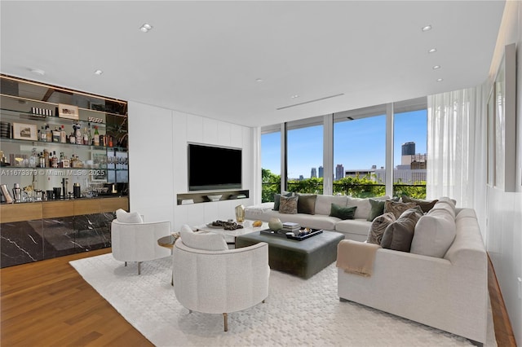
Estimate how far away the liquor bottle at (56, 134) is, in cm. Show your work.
Edges: (56, 127), (56, 142)
Actual span ≈ 24.5 cm
Span in the image = 142 - 127 = 15 px
Focal length ≈ 250 px
Distance = focal length * actual span / span in the image = 250 * 24.5 / 15 = 408.3 cm
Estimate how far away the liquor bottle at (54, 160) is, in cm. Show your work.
Edges: (54, 150), (54, 168)
Actual span ≈ 28.2 cm
Span in the image = 168 - 150 = 18 px
Distance = focal length * actual span / span in the image = 250 * 28.2 / 18 = 391.7 cm
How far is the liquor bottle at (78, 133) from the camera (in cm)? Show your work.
Edges: (76, 123), (80, 144)
Actual span ≈ 35.9 cm
Span in the image = sqrt((80 - 76)^2 + (144 - 123)^2) = 21 px
Distance = focal length * actual span / span in the image = 250 * 35.9 / 21 = 427.4 cm
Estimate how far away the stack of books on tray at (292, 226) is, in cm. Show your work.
Edges: (282, 225), (301, 227)
Actual span ≈ 27.5 cm
Span in the image = sqrt((301 - 282)^2 + (227 - 225)^2) = 19 px
Distance = focal length * actual span / span in the image = 250 * 27.5 / 19 = 361.8 cm
